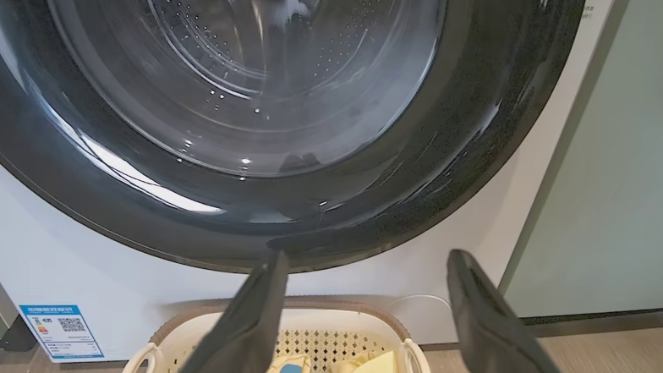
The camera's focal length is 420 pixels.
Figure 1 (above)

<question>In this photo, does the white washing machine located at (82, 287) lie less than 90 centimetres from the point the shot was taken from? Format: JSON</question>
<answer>{"answer": true}</answer>
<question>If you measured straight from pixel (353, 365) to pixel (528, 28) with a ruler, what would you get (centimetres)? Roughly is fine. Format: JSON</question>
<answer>{"answer_cm": 42}</answer>
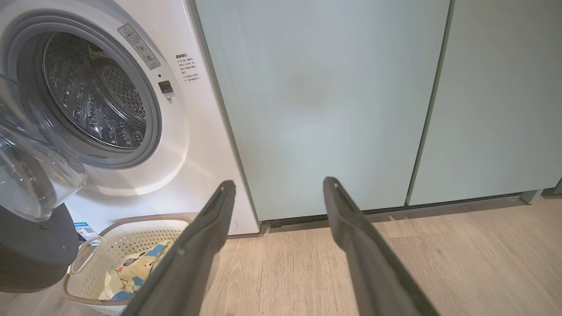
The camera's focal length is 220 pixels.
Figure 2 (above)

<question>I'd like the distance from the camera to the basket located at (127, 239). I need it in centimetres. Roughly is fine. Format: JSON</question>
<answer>{"answer_cm": 62}</answer>
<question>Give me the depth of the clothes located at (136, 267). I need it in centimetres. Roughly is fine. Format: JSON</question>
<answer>{"answer_cm": 55}</answer>
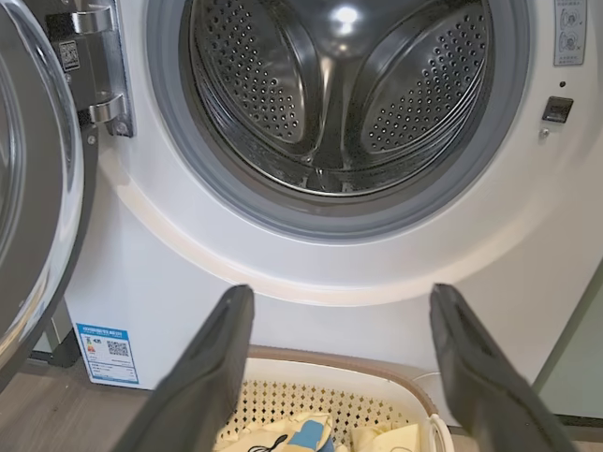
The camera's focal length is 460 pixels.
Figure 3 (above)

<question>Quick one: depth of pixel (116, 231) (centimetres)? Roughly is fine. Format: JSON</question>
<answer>{"answer_cm": 51}</answer>
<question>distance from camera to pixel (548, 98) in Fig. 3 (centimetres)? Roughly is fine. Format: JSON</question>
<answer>{"answer_cm": 38}</answer>
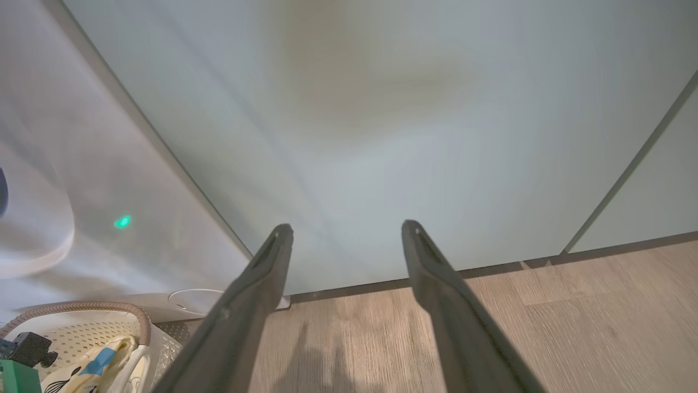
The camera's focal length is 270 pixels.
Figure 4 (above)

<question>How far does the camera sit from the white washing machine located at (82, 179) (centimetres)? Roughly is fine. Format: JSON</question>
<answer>{"answer_cm": 21}</answer>
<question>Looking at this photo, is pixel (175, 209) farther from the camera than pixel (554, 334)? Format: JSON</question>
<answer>{"answer": false}</answer>
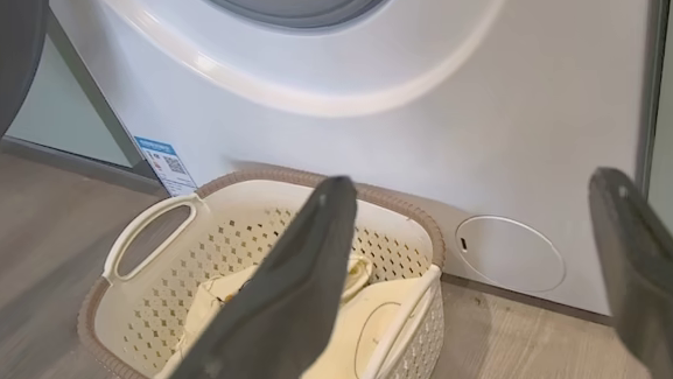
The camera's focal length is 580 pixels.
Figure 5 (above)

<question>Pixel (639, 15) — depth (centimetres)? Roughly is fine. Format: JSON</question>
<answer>{"answer_cm": 30}</answer>
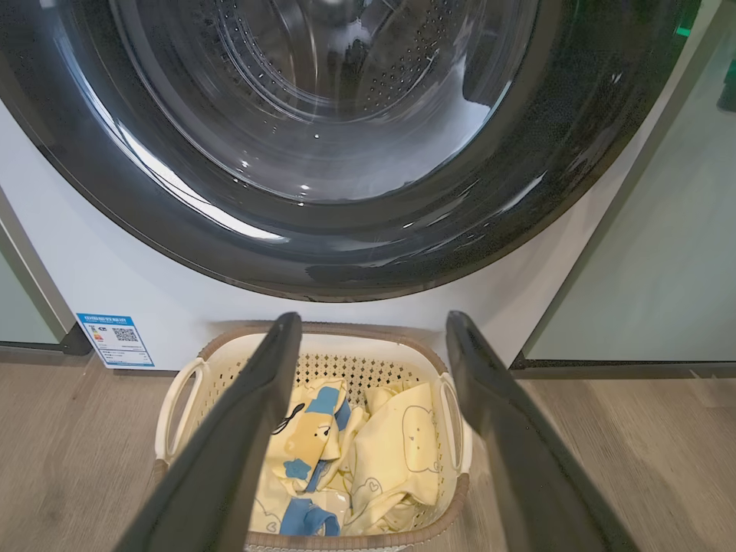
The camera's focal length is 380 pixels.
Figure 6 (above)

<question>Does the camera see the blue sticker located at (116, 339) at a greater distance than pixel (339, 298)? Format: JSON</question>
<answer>{"answer": true}</answer>
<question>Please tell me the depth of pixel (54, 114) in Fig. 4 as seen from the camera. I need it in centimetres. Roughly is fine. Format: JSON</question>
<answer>{"answer_cm": 17}</answer>
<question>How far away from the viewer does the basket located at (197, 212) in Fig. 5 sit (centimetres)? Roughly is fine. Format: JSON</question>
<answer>{"answer_cm": 64}</answer>
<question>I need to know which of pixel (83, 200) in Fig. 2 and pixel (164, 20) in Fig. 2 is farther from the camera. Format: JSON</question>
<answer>{"answer": "pixel (83, 200) in Fig. 2"}</answer>
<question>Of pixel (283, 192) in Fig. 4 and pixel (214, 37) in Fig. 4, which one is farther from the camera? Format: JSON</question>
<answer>{"answer": "pixel (283, 192) in Fig. 4"}</answer>
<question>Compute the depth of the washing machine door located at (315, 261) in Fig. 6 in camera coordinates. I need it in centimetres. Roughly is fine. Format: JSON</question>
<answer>{"answer_cm": 36}</answer>
